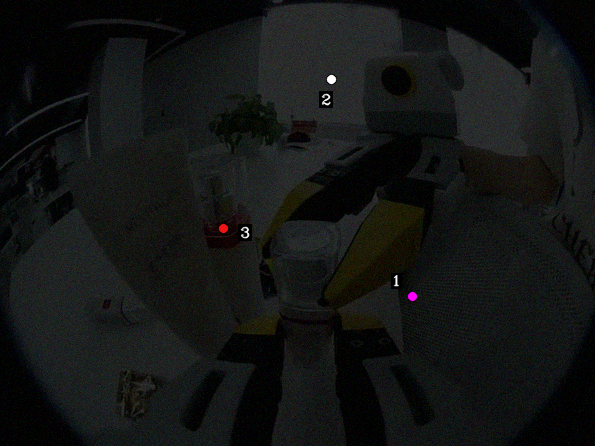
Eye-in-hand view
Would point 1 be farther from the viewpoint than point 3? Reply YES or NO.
YES.
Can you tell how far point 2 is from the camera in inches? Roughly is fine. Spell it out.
Seventy-two inches.
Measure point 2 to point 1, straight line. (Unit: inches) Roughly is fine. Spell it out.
Ninety-five inches.
